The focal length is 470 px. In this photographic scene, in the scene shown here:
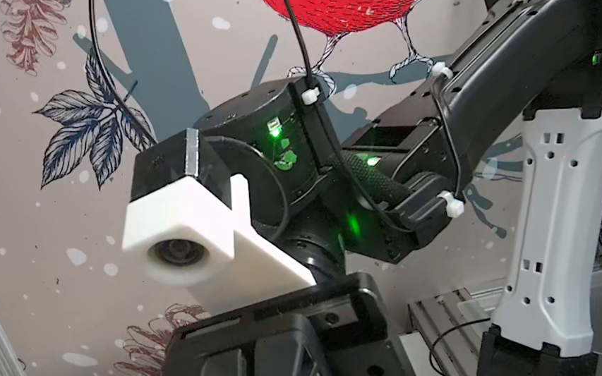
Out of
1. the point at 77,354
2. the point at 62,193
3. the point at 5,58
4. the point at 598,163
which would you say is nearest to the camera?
the point at 598,163

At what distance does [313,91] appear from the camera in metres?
0.269

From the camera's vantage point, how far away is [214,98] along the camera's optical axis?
26.76 inches

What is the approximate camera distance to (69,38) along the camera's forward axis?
0.630 m

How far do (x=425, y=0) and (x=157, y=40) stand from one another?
1.170 feet

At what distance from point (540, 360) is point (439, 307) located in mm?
349

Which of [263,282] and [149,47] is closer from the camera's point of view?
[263,282]

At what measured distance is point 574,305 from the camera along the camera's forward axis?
1.514ft

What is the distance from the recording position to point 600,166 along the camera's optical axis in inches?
17.68

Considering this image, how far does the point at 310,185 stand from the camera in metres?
0.270

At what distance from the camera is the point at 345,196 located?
0.299 m

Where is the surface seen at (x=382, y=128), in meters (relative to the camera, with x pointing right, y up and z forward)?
(0.053, 0.039, 0.368)

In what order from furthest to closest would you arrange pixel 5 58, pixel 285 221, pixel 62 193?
pixel 62 193 → pixel 5 58 → pixel 285 221

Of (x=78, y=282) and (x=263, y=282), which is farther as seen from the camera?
(x=78, y=282)

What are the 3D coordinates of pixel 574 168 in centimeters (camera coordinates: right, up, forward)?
(21.1, 1.3, 44.9)

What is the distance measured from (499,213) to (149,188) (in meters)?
0.721

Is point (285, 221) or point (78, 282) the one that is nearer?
point (285, 221)

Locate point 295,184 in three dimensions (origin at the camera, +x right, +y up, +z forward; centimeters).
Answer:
(-0.6, 0.2, 26.4)

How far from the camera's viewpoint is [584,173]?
17.63 inches

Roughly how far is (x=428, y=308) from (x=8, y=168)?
2.301 ft

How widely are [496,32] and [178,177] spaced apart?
12.23 inches

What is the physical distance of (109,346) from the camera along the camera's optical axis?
79.7 centimetres

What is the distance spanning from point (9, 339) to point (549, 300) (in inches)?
32.37
